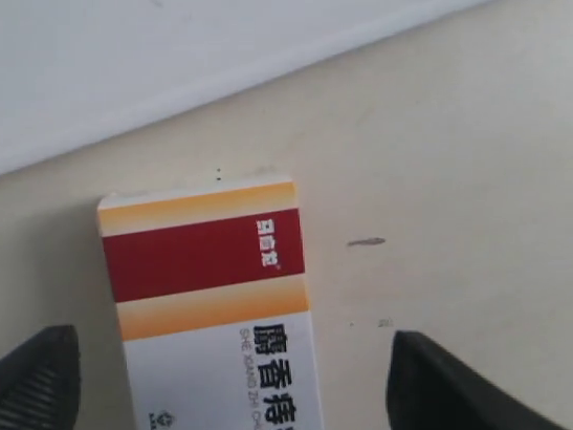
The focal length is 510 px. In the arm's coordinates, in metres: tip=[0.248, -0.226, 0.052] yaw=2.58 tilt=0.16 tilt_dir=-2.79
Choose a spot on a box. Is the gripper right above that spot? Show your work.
Box: pixel (206, 264)
Where the gripper would land: (230, 308)
Error right in the image ≈ -0.006 m
Error up in the image ≈ 0.014 m
Image right, in the arm's axes = (cos(yaw), sin(yaw)) = (cos(2.58), sin(2.58)) = (-0.846, 0.533)
Image up, in the arm's axes = (-sin(yaw), cos(yaw)) = (-0.533, -0.846)
Move = error right × image right + error up × image up = -0.006 × (-0.846, 0.533) + 0.014 × (-0.533, -0.846) = (-0.002, -0.015) m
Target = tip + move = (0.248, -0.226) + (-0.002, -0.015) = (0.246, -0.241) m
Distance to move = √((-0.002)² + (-0.015)²) = 0.015 m
Lined up (within 0.02 m)? 0.015 < 0.02, so yes
